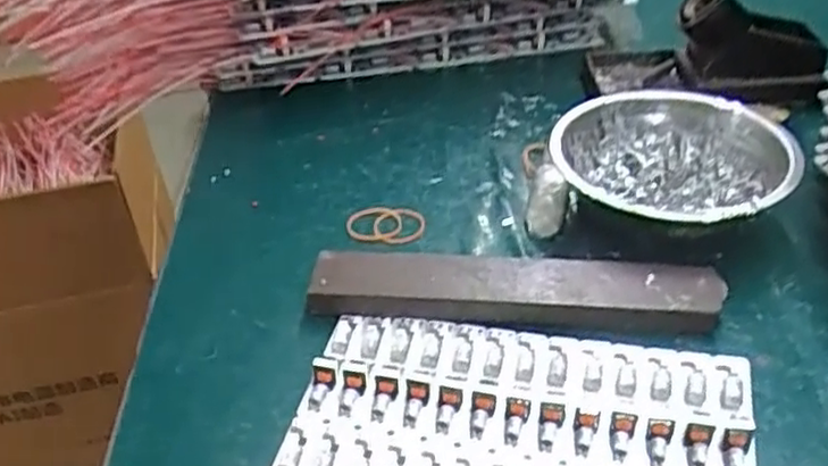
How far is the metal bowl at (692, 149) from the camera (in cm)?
44.2
